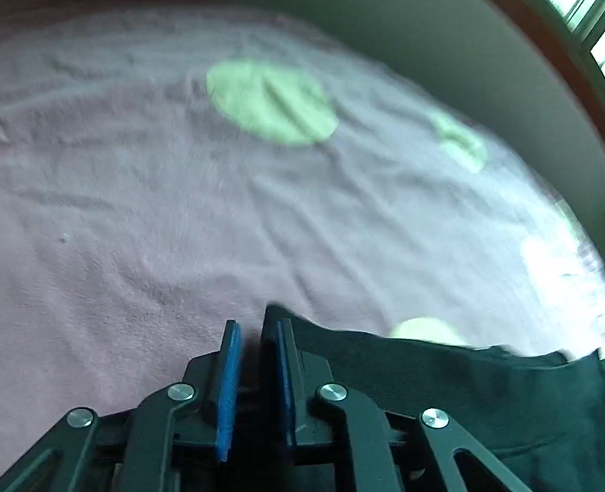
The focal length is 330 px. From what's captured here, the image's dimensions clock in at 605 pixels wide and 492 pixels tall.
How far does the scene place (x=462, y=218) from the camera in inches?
10.96

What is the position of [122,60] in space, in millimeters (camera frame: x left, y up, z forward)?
(125, 136, 187)

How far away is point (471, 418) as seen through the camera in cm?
17.0

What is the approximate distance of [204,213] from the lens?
6.38 inches

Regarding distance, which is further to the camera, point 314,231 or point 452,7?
point 452,7

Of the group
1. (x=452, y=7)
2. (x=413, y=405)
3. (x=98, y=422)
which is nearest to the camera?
(x=98, y=422)

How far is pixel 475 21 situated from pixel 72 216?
0.653 meters

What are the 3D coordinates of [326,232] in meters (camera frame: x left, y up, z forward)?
(-0.014, 0.008, 0.193)

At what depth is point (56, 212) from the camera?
12.2 centimetres

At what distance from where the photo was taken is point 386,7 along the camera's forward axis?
1.403ft

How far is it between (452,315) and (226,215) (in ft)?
0.538

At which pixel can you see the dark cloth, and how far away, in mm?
(476, 410), 174 mm

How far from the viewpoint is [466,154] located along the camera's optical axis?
0.352 m

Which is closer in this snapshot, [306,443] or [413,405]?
[306,443]

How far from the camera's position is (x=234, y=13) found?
29.2 centimetres

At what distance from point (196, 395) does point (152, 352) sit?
56mm

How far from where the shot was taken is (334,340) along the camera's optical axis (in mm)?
157

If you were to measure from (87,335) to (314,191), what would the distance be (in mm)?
150
